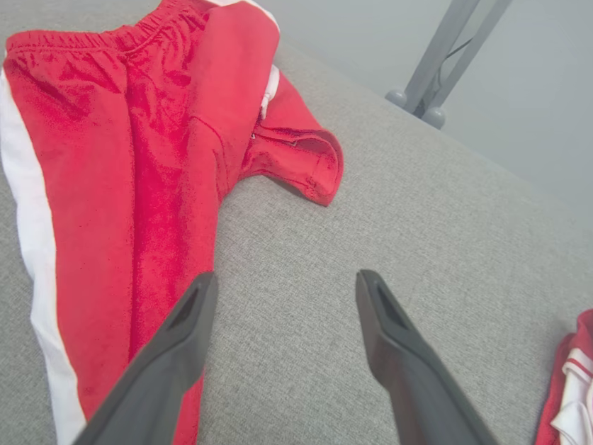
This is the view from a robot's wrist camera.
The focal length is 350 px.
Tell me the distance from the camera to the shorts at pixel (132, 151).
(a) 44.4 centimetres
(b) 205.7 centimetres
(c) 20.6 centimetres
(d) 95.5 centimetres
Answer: c
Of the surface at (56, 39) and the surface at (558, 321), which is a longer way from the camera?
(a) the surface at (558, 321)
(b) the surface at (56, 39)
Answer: a
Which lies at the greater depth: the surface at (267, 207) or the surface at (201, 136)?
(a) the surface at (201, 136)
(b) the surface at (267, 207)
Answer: b
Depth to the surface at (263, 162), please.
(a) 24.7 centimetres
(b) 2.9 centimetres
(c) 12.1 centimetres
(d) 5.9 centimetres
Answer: a
